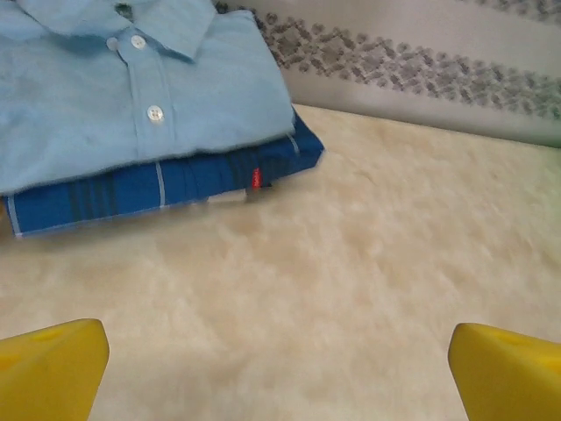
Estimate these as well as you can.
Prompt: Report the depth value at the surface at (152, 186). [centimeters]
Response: 28.7 cm

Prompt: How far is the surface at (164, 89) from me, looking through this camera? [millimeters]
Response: 274 mm

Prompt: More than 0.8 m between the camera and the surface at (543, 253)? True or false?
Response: false

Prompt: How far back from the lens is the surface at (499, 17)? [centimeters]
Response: 42.4 cm

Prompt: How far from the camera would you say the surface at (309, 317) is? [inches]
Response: 13.4 in

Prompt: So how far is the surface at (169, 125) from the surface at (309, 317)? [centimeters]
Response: 21.8 cm

